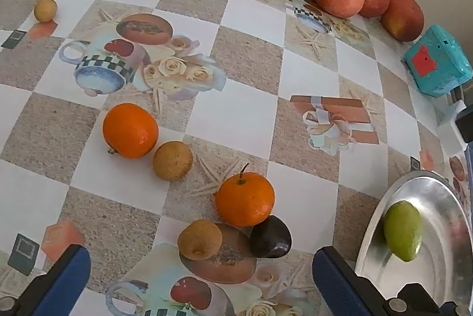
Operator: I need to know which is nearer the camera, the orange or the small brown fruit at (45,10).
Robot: the orange
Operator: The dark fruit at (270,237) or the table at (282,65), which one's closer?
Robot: the dark fruit
